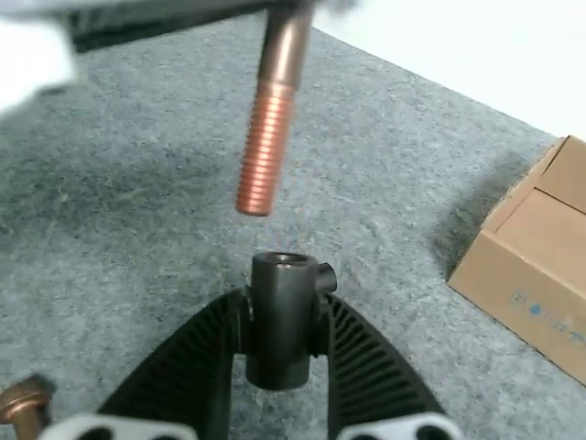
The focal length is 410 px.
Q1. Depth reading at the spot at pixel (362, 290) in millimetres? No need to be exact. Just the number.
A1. 246

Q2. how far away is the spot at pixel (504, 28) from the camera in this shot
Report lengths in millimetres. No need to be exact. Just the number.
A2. 394

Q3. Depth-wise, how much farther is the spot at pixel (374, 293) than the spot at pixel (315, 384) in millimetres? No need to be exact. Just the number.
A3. 44

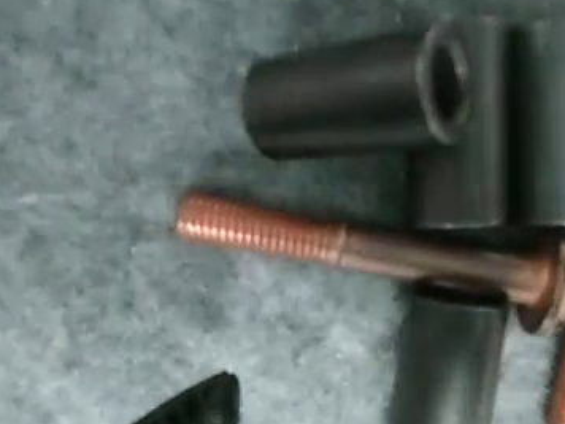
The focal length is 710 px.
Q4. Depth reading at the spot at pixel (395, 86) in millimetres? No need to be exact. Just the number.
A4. 103

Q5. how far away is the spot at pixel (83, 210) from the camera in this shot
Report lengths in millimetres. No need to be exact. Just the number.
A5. 130

